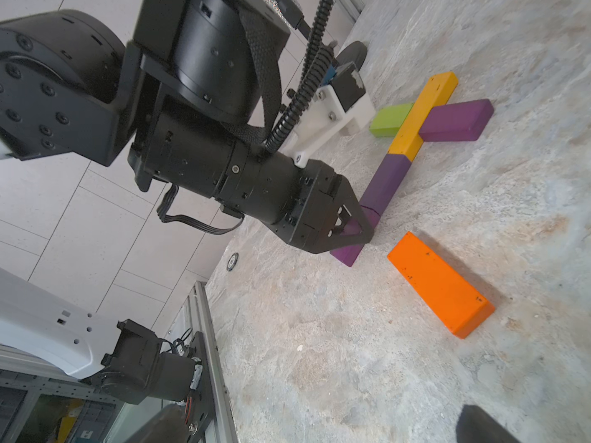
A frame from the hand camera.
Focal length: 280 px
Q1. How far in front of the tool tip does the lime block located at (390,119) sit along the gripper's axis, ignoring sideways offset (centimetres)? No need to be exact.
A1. 31

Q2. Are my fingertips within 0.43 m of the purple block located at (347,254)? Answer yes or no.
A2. Yes

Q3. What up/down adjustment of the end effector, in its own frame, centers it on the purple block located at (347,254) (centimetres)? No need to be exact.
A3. down by 5

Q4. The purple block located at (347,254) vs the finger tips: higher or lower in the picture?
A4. Higher

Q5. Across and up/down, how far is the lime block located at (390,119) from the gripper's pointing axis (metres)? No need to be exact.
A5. right by 0.08, then up by 0.07

